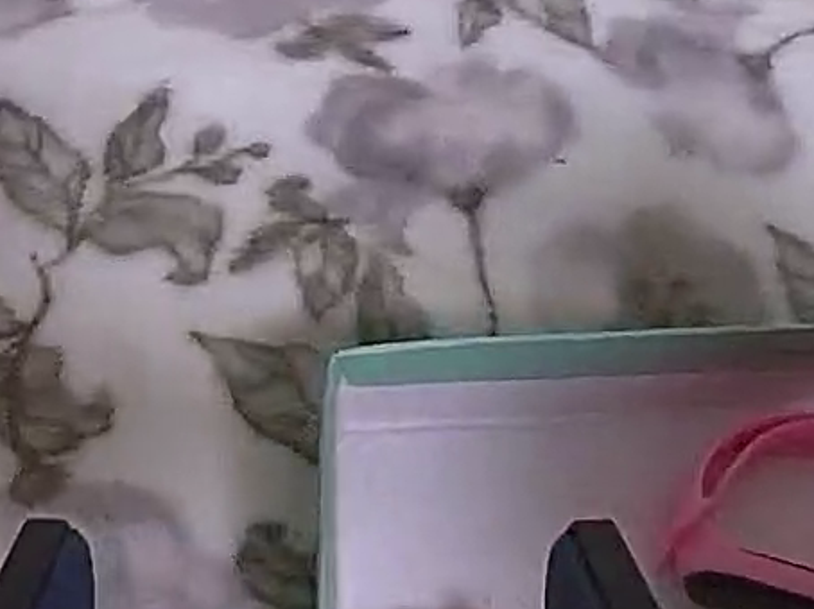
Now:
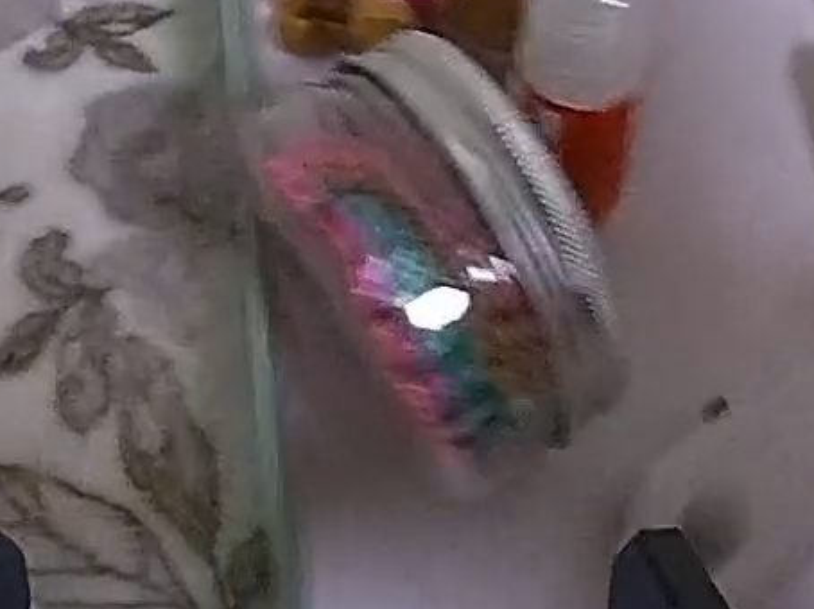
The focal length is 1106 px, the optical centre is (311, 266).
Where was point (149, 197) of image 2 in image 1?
out of view
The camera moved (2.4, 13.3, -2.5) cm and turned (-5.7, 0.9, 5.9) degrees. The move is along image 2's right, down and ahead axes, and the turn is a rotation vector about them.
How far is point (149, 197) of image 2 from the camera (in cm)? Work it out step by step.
Same point in image 1: out of view, so can't triangulate
Depth ≈ 22.9 cm
